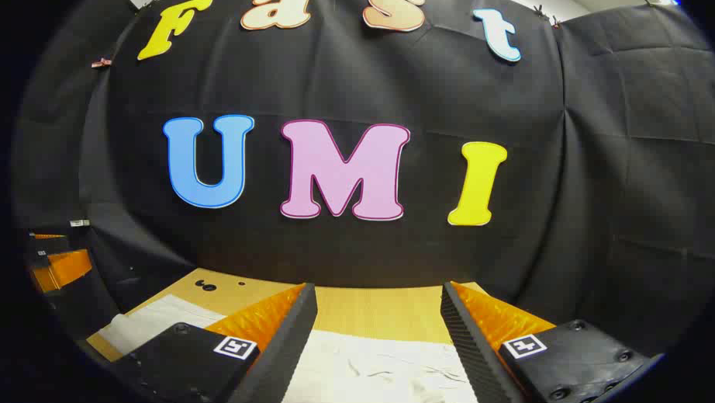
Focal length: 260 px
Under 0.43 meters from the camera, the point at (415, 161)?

no

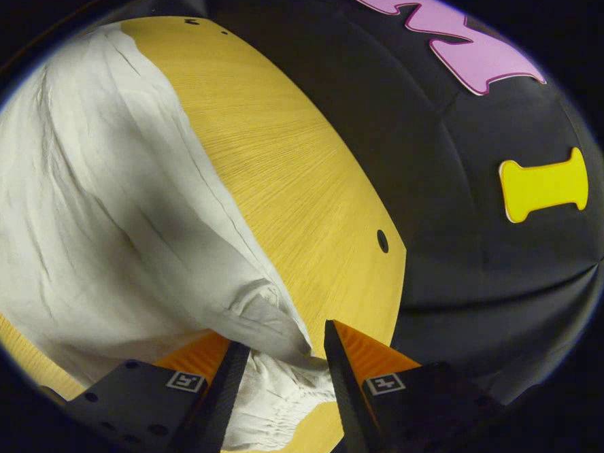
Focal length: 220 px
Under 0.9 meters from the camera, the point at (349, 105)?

yes

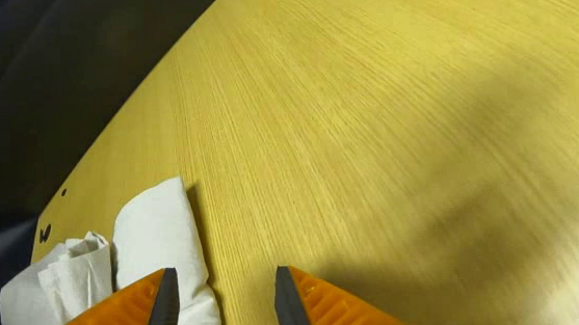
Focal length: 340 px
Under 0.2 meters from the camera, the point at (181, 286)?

no

